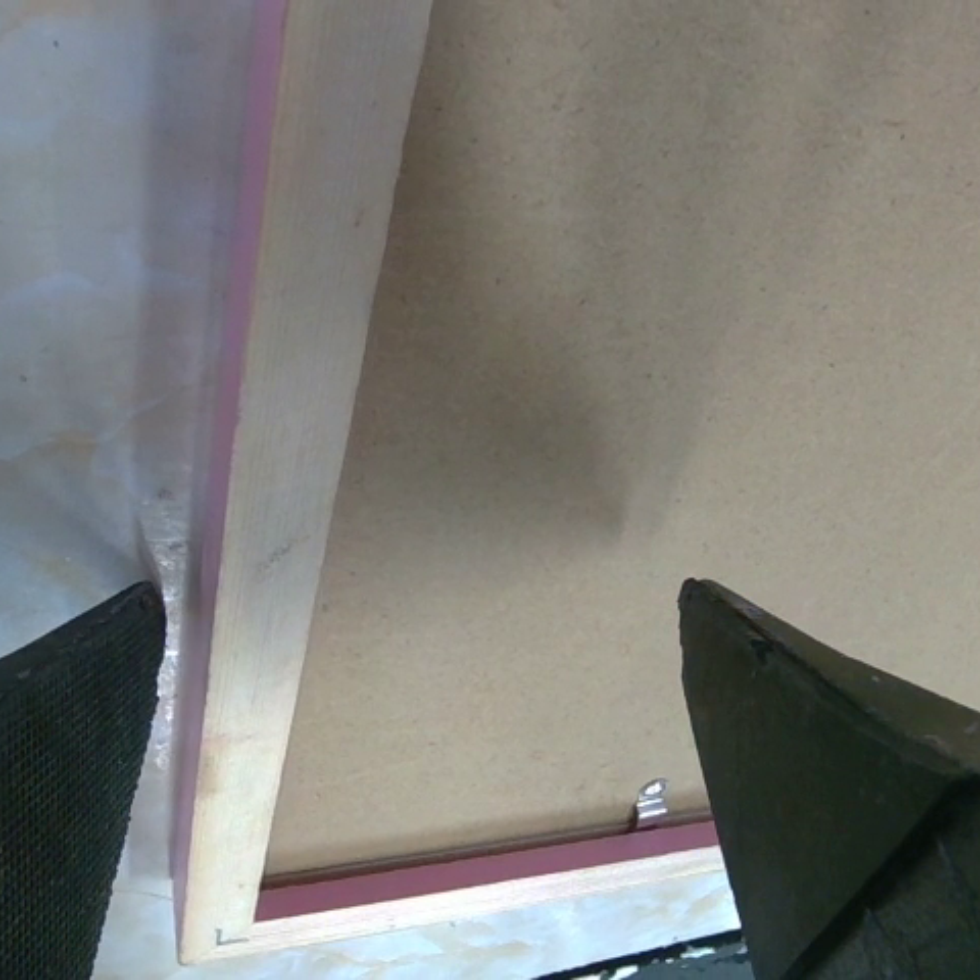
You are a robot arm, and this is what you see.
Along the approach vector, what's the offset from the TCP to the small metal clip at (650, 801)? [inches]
0.3 in

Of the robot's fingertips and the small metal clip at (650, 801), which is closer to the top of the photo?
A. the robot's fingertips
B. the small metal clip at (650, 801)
A

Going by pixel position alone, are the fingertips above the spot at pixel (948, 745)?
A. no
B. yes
B

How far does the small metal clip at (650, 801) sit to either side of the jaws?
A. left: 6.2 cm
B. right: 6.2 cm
B

